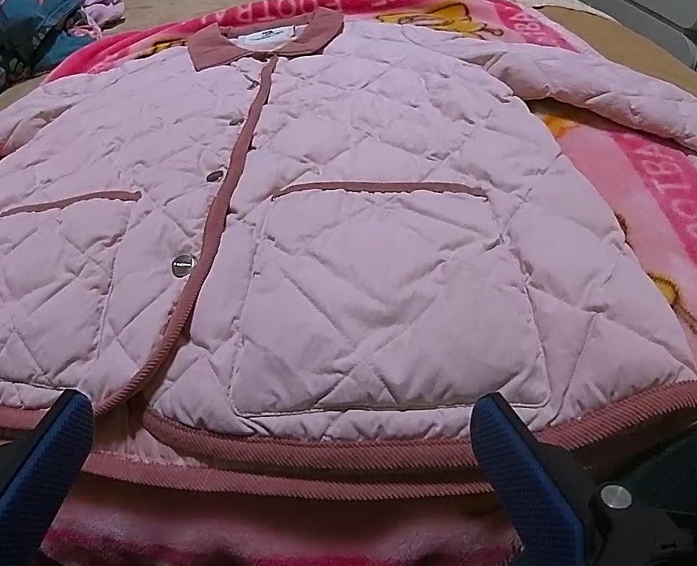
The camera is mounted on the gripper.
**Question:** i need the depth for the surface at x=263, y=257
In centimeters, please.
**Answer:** Approximately 25.1 cm.

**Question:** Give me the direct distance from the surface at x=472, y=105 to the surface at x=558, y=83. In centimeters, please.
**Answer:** Approximately 10.9 cm.

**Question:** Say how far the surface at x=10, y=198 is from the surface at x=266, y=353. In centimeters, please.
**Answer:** Approximately 30.1 cm.

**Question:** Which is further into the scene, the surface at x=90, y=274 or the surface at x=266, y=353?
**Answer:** The surface at x=90, y=274.

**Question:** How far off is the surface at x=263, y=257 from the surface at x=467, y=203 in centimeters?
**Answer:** Approximately 13.0 cm.

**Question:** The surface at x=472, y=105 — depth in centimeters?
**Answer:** Approximately 39.0 cm.

